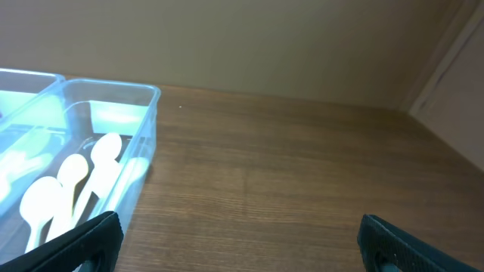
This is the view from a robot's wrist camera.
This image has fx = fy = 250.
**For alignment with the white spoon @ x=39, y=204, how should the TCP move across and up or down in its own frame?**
left: 8.9 inches, then down: 4.5 inches

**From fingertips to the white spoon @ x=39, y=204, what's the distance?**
11.5 inches

